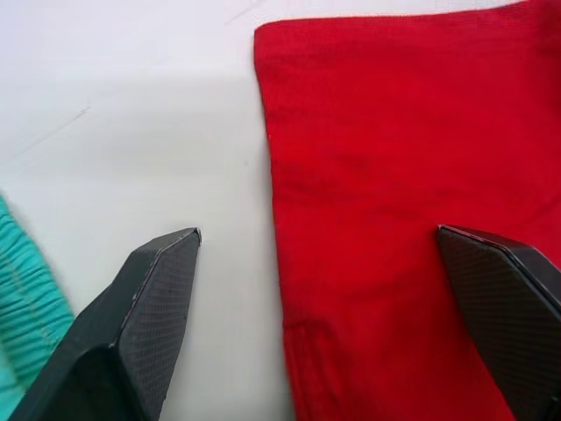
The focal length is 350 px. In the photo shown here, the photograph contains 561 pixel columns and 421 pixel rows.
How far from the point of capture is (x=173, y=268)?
0.077 meters

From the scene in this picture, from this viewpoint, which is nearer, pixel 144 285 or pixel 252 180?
pixel 144 285

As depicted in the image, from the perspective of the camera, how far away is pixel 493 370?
0.073 meters

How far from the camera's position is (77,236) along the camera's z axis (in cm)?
10.2

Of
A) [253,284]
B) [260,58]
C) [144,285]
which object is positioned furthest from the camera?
[260,58]

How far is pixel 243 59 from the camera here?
135mm

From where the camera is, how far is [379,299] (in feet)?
0.294

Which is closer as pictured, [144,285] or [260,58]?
[144,285]

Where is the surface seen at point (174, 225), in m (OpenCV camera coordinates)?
(-0.032, 0.005, 0.104)

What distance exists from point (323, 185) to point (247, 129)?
0.034 meters

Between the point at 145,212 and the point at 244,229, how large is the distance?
3.2cm

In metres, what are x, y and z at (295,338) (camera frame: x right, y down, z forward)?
(0.004, 0.033, 0.089)

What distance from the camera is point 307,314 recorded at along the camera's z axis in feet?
0.296

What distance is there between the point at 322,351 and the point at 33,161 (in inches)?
4.49

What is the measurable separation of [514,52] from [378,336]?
124mm

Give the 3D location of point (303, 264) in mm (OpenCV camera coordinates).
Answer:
(7, 15, 97)

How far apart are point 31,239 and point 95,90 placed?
6.4 cm

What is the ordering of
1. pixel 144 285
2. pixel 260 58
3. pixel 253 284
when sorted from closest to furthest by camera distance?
pixel 144 285, pixel 253 284, pixel 260 58

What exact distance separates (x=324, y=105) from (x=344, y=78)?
0.015 meters

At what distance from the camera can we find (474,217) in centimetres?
10.4

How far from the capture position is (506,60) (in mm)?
132

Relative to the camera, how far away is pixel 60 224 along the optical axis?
104 millimetres
